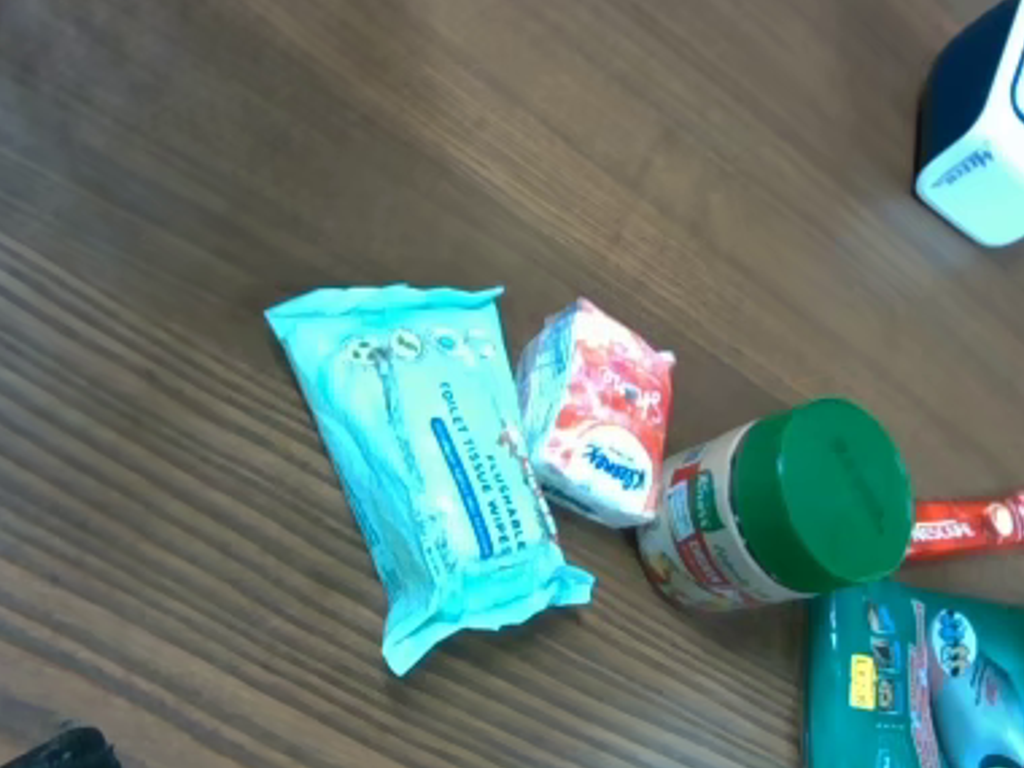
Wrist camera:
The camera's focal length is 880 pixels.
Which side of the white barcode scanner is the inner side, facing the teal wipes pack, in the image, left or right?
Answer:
left
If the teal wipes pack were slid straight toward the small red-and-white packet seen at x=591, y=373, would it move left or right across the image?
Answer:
right
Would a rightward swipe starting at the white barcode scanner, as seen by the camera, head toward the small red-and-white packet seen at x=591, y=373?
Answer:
no
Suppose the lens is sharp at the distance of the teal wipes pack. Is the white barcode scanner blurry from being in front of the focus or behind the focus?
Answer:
behind the focus
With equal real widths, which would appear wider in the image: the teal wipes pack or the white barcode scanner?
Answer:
the teal wipes pack
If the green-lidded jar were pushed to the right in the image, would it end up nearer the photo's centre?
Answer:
no
